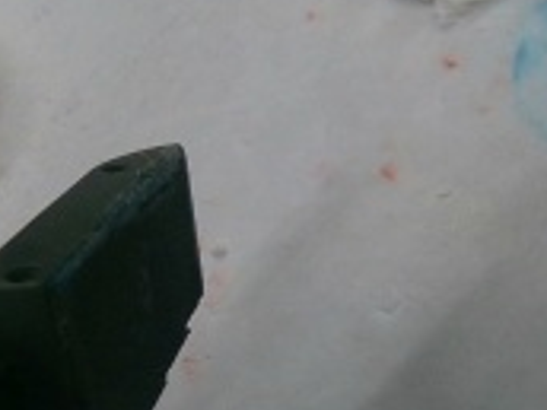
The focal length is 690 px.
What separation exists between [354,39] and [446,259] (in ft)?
0.21

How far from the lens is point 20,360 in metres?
0.08

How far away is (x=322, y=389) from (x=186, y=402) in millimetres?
28

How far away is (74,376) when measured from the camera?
79 millimetres

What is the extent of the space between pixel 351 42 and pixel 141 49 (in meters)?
0.06

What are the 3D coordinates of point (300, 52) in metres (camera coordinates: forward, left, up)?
(0.169, -0.007, 0.037)

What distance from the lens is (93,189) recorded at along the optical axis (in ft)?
0.33

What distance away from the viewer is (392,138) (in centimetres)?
14.5

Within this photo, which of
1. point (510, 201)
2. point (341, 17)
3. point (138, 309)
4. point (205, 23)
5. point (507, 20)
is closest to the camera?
point (138, 309)

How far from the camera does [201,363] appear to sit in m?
0.14

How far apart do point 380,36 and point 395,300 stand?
6.7 centimetres

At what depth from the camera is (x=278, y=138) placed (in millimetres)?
159

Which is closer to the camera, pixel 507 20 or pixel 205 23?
pixel 507 20

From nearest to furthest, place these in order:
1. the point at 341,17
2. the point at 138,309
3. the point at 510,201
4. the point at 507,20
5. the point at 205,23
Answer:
the point at 138,309
the point at 510,201
the point at 507,20
the point at 341,17
the point at 205,23

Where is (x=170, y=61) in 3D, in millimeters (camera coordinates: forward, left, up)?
(188, 25, 37)

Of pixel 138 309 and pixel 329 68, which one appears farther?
pixel 329 68

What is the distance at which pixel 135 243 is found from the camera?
3.62 inches

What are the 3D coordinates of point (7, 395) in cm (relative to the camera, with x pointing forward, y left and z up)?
(8.0, 2.8, -2.1)

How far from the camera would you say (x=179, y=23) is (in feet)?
0.64

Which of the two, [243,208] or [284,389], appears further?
[243,208]

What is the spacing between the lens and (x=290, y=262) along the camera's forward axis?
141mm

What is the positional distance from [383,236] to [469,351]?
0.03 metres
